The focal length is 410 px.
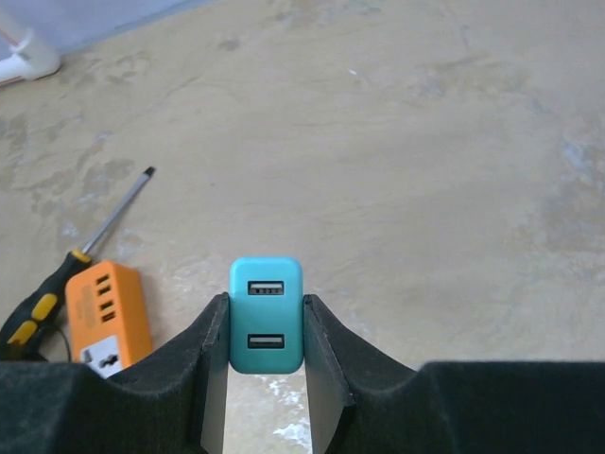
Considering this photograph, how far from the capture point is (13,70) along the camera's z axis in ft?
1.493

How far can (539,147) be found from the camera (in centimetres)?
28.5

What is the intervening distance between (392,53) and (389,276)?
0.187 m

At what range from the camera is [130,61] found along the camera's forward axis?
0.436m

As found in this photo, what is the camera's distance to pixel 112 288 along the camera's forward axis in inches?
11.89

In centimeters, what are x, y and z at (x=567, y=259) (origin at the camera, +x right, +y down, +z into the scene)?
(15.9, 2.0, 25.6)

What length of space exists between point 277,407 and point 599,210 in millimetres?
237

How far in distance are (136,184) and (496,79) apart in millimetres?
306

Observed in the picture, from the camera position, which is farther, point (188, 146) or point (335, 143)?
point (188, 146)

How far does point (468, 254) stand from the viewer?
273mm

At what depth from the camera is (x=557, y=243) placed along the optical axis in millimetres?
261

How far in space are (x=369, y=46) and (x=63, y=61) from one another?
36.5 cm

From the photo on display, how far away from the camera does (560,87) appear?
0.968 feet

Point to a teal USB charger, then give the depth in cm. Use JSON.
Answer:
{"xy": [267, 326], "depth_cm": 13.5}

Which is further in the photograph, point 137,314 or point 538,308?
point 137,314

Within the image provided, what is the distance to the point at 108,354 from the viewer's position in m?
0.283

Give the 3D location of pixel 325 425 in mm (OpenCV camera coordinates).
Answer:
(4, 40, 82)

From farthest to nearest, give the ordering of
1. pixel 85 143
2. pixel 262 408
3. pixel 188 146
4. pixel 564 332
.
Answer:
pixel 85 143 → pixel 188 146 → pixel 262 408 → pixel 564 332
